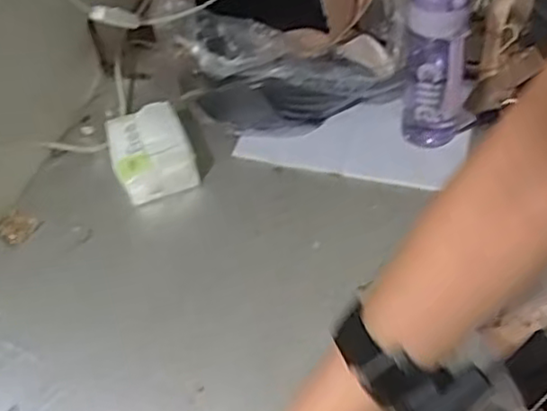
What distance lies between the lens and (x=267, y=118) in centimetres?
87.8

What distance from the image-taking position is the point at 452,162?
1.010 m

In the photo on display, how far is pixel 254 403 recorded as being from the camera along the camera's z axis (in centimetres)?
67.8

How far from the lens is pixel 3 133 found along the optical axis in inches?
31.07

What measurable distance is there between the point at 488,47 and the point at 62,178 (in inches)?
23.49

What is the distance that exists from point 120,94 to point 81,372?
1.507ft

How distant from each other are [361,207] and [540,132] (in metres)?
0.434

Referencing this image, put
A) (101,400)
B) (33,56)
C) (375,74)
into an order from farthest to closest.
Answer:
(375,74) → (33,56) → (101,400)

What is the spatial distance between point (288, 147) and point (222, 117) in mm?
98

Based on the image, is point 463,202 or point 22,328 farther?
point 22,328

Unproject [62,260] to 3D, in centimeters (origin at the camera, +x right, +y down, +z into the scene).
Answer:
(-25.6, 6.6, 80.6)

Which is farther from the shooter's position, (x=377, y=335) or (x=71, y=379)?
(x=71, y=379)

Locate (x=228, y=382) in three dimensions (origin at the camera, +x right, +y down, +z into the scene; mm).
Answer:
(-47, 181, 687)

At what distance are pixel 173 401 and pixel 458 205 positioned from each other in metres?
0.397

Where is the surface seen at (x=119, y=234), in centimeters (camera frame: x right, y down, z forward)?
(-19.7, 3.7, 84.9)

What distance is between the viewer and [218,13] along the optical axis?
837mm

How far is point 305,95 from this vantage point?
0.853 metres

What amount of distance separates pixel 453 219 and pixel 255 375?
36.6 centimetres

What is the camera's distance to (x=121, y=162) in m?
0.813

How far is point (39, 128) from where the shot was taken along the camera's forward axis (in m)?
0.852

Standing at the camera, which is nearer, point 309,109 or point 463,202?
point 463,202

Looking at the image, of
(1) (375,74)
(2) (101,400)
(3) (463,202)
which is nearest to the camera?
(3) (463,202)

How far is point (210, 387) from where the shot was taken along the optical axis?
0.681 m
